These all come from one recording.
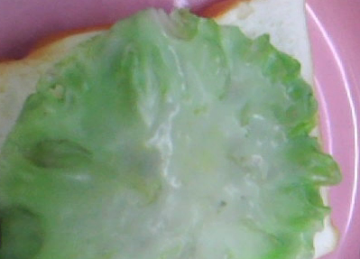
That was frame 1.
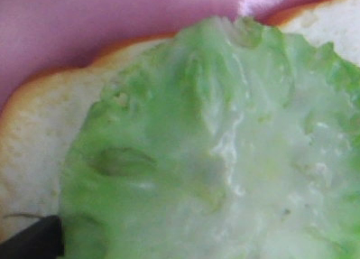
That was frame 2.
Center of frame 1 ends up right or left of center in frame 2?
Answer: right
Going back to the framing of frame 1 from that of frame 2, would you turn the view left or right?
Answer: right
